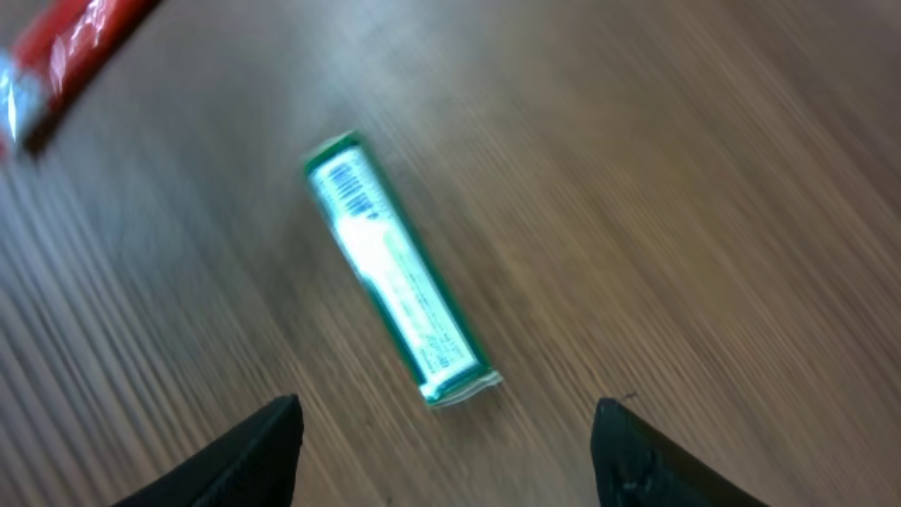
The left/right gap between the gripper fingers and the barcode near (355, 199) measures 30 mm left.
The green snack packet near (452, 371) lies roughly 50 mm from the fingertips.
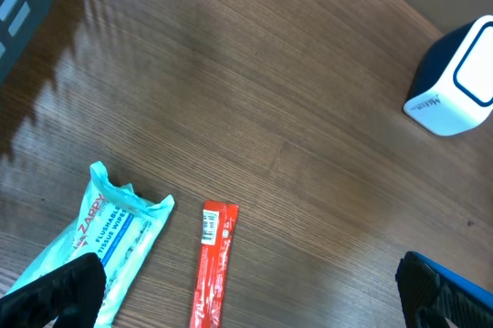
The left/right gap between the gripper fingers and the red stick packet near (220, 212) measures 32 mm left.
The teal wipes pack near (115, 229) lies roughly 185 mm from the fingertips.
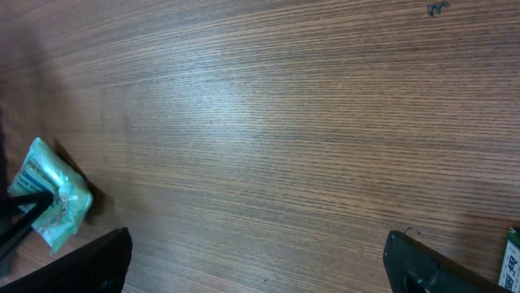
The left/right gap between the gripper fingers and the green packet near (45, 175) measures 253 mm left.
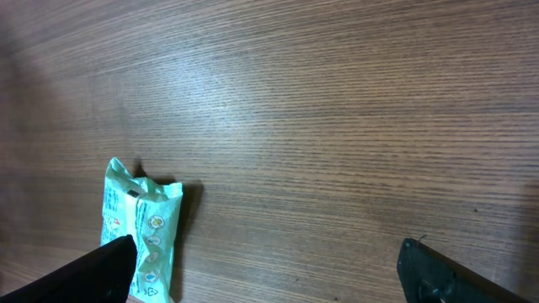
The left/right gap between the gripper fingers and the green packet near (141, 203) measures 98 mm left.
